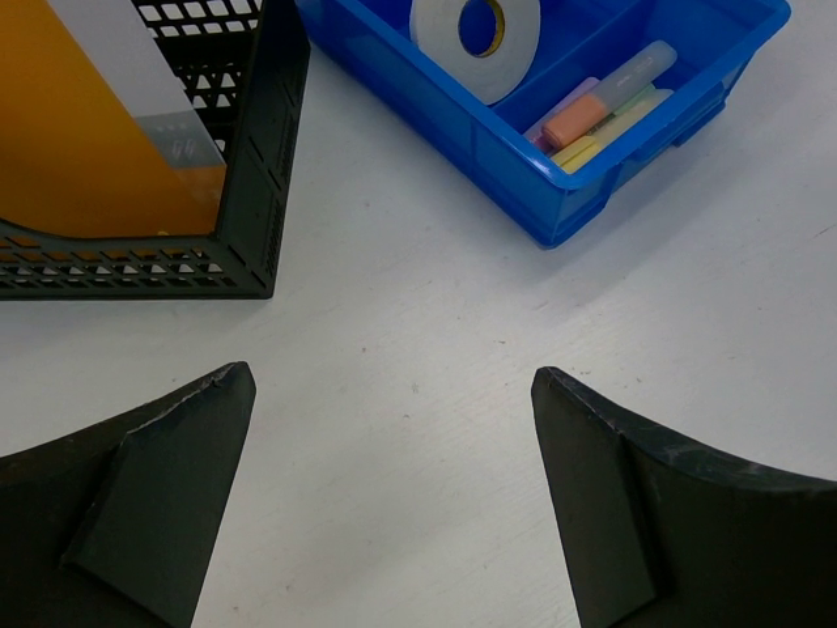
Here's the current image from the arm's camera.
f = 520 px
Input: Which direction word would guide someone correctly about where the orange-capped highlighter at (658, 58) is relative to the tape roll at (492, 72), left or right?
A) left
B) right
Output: B) right
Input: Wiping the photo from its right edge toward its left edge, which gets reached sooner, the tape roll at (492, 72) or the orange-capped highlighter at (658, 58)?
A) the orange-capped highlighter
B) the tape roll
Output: A) the orange-capped highlighter
